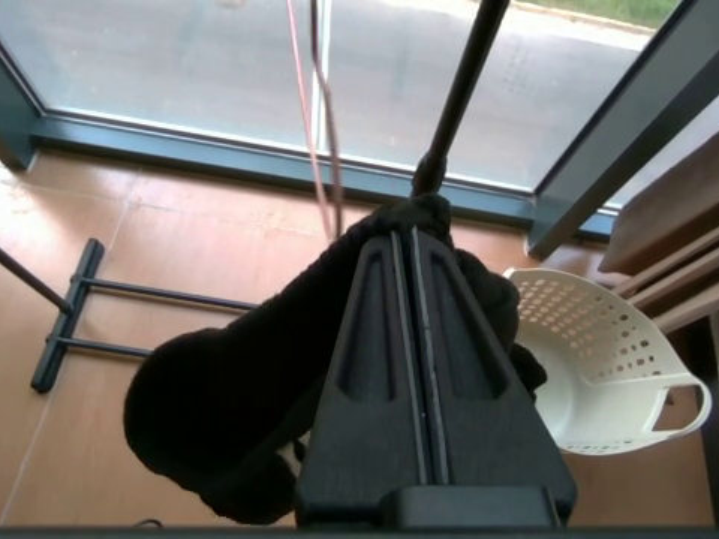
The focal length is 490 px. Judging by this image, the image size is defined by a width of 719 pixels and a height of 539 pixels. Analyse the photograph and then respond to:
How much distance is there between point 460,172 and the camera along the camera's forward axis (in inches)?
55.94

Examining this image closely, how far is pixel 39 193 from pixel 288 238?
0.700 meters

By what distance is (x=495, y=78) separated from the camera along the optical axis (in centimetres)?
107.0

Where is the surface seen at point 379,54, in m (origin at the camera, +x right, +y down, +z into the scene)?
(0.045, -0.480, 1.070)

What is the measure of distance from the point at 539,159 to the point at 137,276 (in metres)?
1.125

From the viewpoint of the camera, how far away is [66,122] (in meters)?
1.383

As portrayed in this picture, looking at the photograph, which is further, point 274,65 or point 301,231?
point 301,231

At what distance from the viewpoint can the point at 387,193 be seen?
4.591ft

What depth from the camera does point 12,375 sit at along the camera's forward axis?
1.130 m

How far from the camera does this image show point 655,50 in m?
0.884

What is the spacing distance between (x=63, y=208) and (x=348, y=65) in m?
0.871

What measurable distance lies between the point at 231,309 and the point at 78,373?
1.258 ft

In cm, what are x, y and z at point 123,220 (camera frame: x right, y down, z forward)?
(-65.1, -13.5, 132.8)

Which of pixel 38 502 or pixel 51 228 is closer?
pixel 38 502

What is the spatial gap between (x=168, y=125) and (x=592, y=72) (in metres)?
1.117

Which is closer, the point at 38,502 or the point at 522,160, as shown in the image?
the point at 38,502

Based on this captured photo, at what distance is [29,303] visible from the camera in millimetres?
1205

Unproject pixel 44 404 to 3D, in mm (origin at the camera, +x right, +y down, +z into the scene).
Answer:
(-731, 314, 1112)

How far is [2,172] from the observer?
53.09 inches

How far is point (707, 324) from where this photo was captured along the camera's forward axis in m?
1.320

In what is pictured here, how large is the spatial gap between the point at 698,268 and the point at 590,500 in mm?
629
